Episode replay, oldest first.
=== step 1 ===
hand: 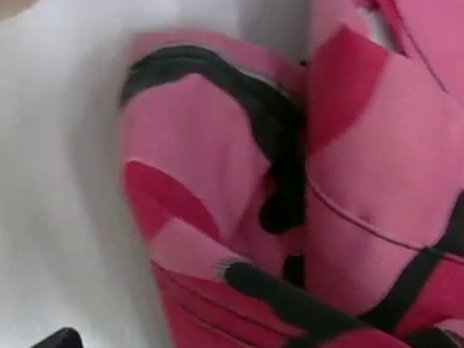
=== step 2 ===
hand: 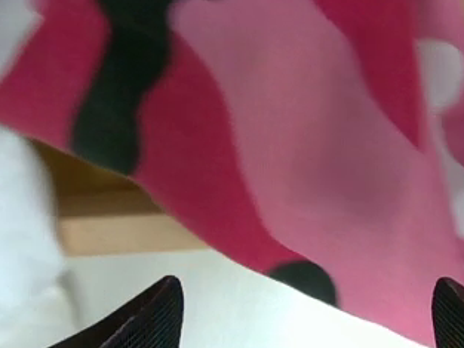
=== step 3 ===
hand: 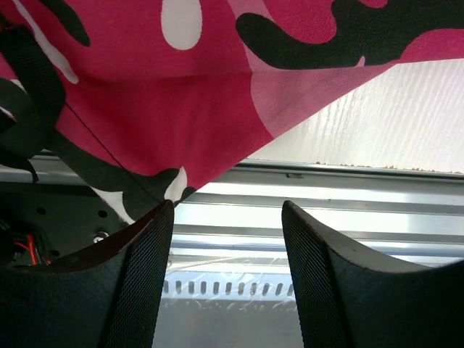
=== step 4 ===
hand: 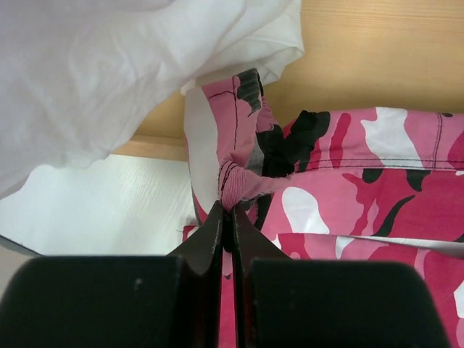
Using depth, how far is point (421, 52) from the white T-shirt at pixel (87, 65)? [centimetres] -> ~31.2 cm
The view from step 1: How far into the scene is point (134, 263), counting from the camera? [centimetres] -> Point (134, 263) sits about 22.1 cm away.
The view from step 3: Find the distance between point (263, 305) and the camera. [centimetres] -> Close to 26.8 cm.
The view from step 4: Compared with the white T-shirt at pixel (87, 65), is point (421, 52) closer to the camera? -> no
